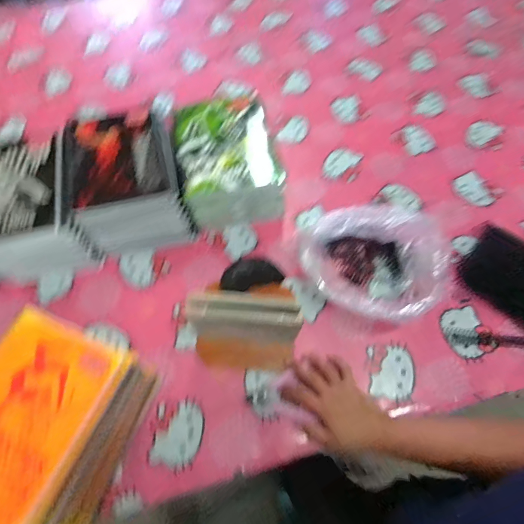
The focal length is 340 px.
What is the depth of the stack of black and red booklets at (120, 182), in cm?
57.8
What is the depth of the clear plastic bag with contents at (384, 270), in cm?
51.8
